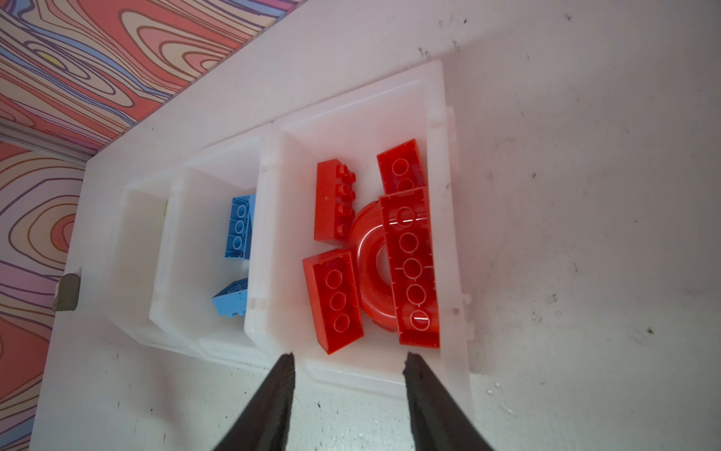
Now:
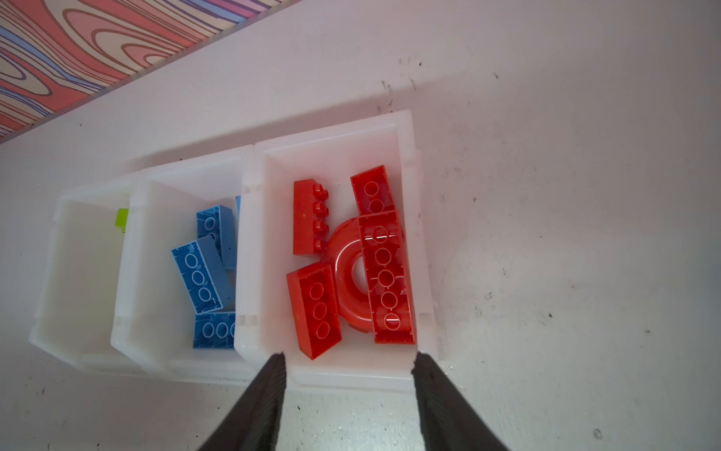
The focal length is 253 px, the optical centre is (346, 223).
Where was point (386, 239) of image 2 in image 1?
[413, 223]
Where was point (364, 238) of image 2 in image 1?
[387, 221]
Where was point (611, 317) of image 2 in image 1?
out of view
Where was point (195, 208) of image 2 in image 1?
[230, 195]
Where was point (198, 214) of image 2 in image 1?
[232, 201]
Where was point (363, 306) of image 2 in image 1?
[387, 300]
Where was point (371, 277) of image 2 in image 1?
[395, 267]
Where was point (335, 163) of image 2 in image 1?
[361, 141]
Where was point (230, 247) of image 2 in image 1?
hidden
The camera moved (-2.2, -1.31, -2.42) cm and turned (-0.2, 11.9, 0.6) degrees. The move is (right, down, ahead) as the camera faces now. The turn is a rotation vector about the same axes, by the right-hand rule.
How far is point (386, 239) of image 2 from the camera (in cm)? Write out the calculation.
Same point in image 1: (413, 223)
Lens distortion: small
With the camera's turn undone = (413, 223) rotated by (0.2, -11.9, -0.6) degrees = (359, 222)
Disparity in x = 359 - 386 = -27 px
Pixels from centre = 359 - 346 = 13 px
Depth = (focal length * move right - pixels from centre * move ahead) / disparity = (253 * (-2.2) - 13 * (-2.42)) / (-27) = (-556.6 - (-31.46)) / (-27) = -525.14 / (-27) = 19.4 cm
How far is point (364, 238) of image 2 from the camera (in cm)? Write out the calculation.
Same point in image 1: (387, 221)
Lens distortion: small
With the camera's turn undone = (387, 221) rotated by (0.2, -11.9, -0.6) degrees = (334, 220)
Disparity in x = 334 - 364 = -30 px
Pixels from centre = 334 - 346 = -12 px
Depth = (focal length * move right - pixels from centre * move ahead) / disparity = (253 * (-2.2) - (-12) * (-2.42)) / (-30) = (-556.6 - 29.04) / (-30) = -585.64 / (-30) = 19.5 cm
